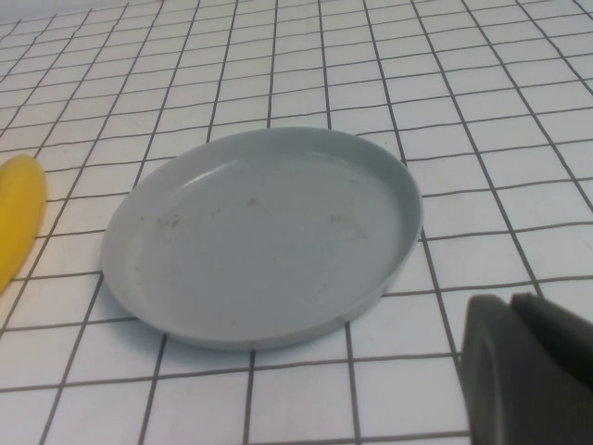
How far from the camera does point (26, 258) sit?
1.152 ft

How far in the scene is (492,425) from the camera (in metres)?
0.096

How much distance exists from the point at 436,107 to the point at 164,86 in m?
0.239

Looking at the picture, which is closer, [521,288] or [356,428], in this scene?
[356,428]

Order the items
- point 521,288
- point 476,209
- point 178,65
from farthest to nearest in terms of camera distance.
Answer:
1. point 178,65
2. point 476,209
3. point 521,288

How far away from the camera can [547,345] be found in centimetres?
9.3

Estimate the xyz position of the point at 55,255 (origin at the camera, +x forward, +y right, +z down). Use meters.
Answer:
(0.350, -0.146, 0.017)

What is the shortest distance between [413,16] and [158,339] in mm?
424

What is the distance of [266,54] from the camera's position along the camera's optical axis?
1.729 feet

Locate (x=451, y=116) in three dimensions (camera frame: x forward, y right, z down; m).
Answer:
(0.419, 0.122, -0.084)

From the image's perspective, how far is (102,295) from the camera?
12.57 inches

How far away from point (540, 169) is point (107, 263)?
10.81 inches

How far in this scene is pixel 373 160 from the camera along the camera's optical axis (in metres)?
0.366

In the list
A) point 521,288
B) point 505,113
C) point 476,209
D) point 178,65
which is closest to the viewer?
point 521,288

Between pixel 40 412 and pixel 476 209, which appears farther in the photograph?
pixel 476 209

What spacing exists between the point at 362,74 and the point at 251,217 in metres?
0.197

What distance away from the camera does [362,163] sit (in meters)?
0.372

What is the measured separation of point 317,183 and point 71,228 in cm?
16.4

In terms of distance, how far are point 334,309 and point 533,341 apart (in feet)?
0.655

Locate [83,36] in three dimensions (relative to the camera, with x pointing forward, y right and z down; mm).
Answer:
(617, -225, -211)

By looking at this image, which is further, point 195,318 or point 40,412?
point 195,318

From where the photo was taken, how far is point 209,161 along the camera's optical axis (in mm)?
395

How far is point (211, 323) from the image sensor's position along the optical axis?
293 mm
